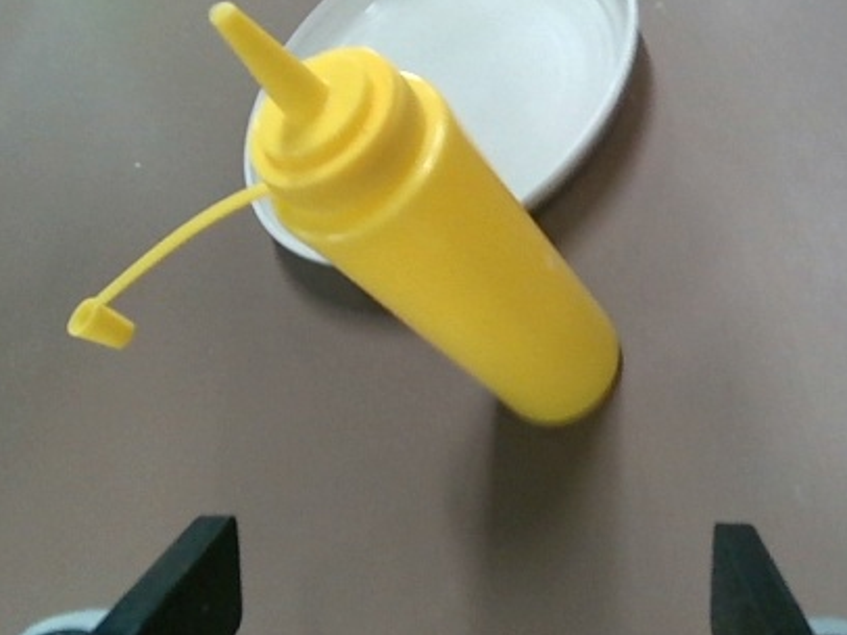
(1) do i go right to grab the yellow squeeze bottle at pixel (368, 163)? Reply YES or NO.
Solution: NO
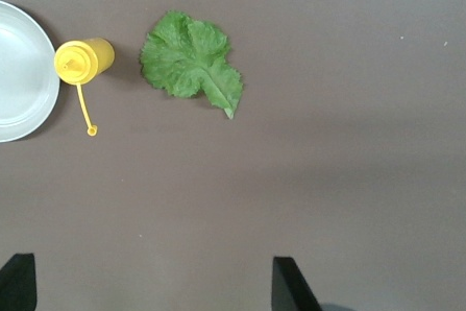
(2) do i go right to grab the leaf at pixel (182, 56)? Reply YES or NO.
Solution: YES
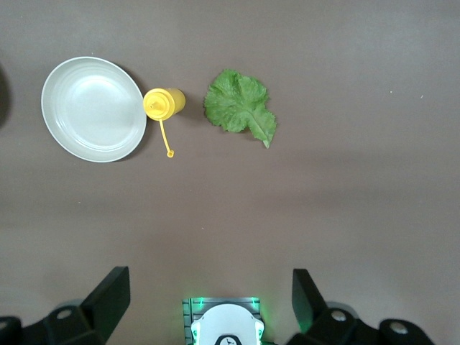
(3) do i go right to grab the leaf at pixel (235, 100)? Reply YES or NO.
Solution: YES
